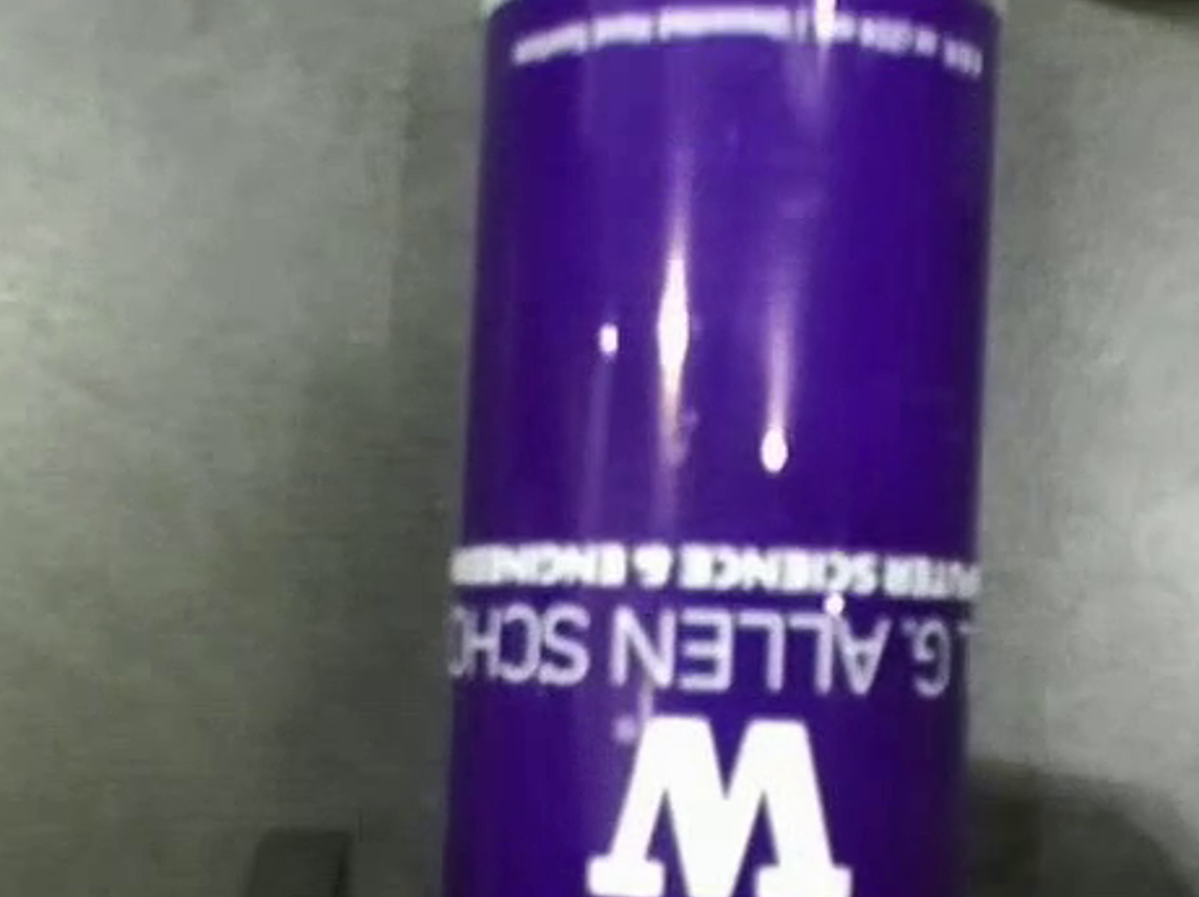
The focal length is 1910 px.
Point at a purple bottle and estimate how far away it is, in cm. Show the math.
Location: (726, 341)
Edge pixels: (452, 580), (969, 608)
Size in pixels = √((969 - 452)² + (608 - 580)²) = 518 px
True size ≈ 4.4 cm
Distance from the camera = focal length · true size / size in pixels = 1910 · 4.4 / 518 = 16.2 cm
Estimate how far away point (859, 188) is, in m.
0.152
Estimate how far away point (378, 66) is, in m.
0.202
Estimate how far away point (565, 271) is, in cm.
15.6
